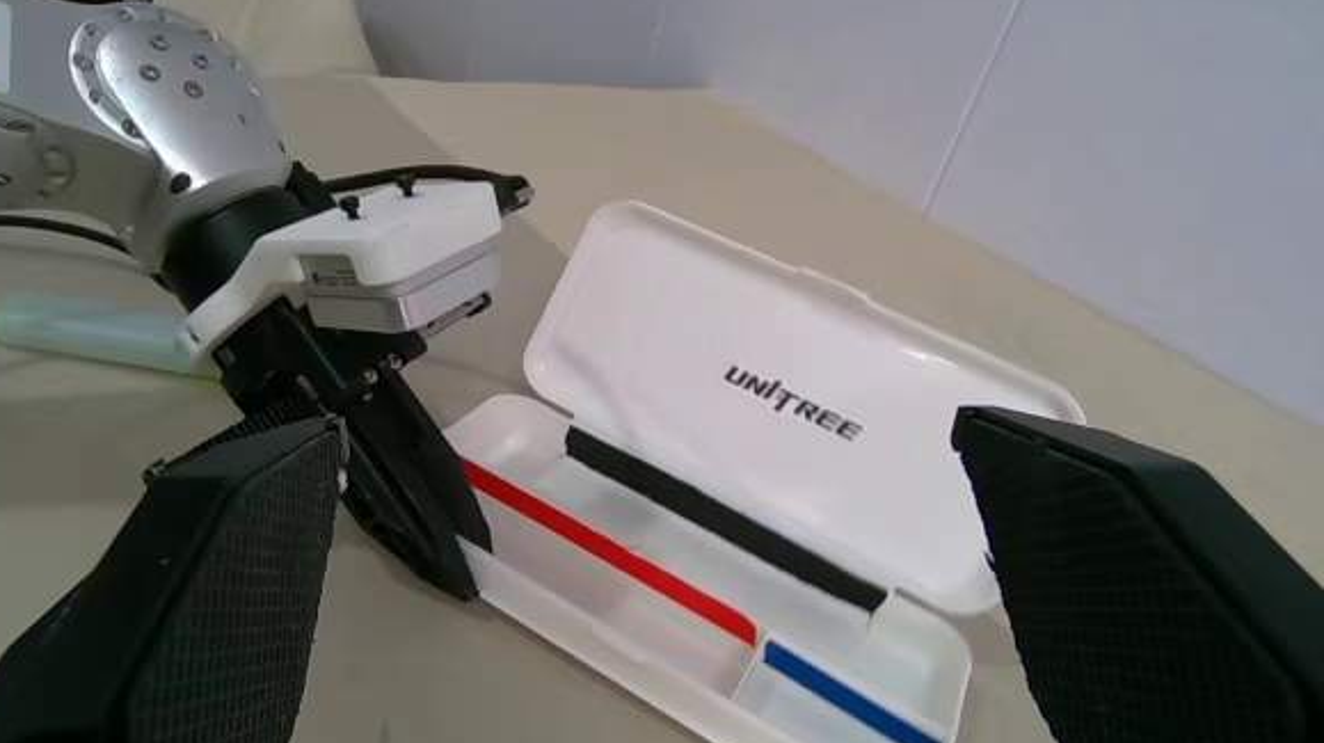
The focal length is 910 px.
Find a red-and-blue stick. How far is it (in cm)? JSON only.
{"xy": [618, 554], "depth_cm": 30.3}
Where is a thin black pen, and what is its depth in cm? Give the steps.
Location: (719, 520)
Edge pixels: (568, 437), (878, 604)
Span in pixels = √((878 − 568)² + (604 − 437)²) = 352 px
Physical span ≈ 12.8 cm
Depth = focal length × physical span ÷ span in pixels = 910 × 12.8 ÷ 352 = 33.1 cm
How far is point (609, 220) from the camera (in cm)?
35.5
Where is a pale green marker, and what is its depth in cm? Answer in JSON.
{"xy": [76, 325], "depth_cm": 33.9}
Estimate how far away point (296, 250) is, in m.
0.22
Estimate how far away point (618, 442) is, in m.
0.35
